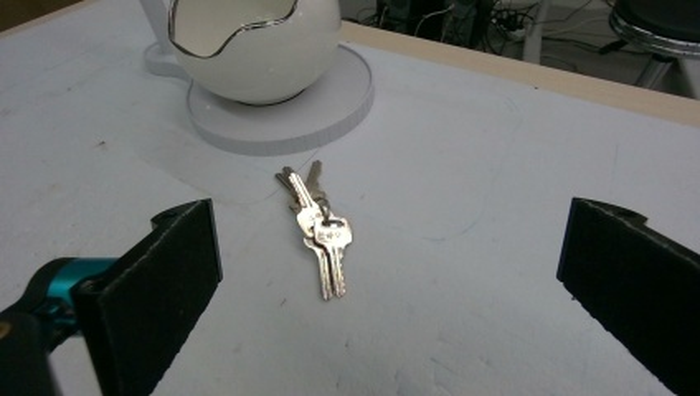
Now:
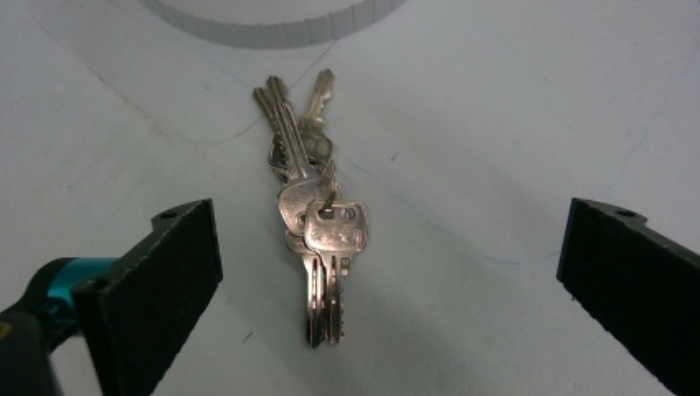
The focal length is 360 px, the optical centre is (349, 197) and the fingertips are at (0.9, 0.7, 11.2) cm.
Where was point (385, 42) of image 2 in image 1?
[349, 145]
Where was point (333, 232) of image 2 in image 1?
[331, 233]
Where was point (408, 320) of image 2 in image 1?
[384, 277]
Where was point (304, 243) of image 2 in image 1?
[314, 242]
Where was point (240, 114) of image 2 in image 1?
[268, 187]
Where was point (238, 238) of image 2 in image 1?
[271, 250]
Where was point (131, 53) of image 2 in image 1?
[199, 166]
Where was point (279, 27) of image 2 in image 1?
[288, 141]
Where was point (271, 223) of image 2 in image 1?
[292, 238]
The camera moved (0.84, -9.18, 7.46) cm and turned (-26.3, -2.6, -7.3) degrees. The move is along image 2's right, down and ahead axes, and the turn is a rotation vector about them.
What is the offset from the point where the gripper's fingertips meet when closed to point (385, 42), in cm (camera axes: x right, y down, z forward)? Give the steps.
Same point in image 1: (349, 145)
Lens distortion: small
Without the rotation = (349, 145) rotated by (26.3, 2.6, 7.3) degrees = (387, -49)
Parallax in y = -49 - 42 = -91 px
Pixels from centre = -49 - 197 = -246 px
Depth = (focal length × move down - pixels from centre × move ahead) / parallax = (360 × (-9.18) - (-246) × 7.46) / (-91) = (-3304.8 - (-1835.16)) / (-91) = -1469.64 / (-91) = 16.1 cm
Right of the camera = (x - centre x) × depth / focal length = (385 - 349) × 16.1 / 360 = 1.6 cm
Down from the camera = (y - centre y) × depth / focal length = (42 - 197) × 16.1 / 360 = -6.9 cm
Offset = (right, down, depth) - fingertips = (1.6, -6.9, 16.1) - (0.9, 0.7, 11.2) = (0.7, -7.6, 4.9) cm
Would the fingertips close on that exact spot? no
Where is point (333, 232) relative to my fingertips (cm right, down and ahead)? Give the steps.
Same point in image 1: (331, 233)
Lens distortion: small
Without the rotation = (331, 233) rotated by (26.3, 2.6, 7.3) degrees = (353, 61)
Parallax in y = 61 - 232 = -171 px
Pixels from centre = 61 - 197 = -136 px
Depth = (focal length × move down - pixels from centre × move ahead) / parallax = (360 × (-9.18) - (-136) × 7.46) / (-171) = (-3304.8 - (-1014.56)) / (-171) = -2290.24 / (-171) = 13.4 cm
Right of the camera = (x - centre x) × depth / focal length = (333 - 349) × 13.4 / 360 = -0.6 cm
Down from the camera = (y - centre y) × depth / focal length = (232 - 197) × 13.4 / 360 = 1.3 cm
Offset = (right, down, depth) - fingertips = (-0.6, 1.3, 13.4) - (0.9, 0.7, 11.2) = (-1.5, 0.6, 2.2) cm
Would the fingertips close on that exact spot? no
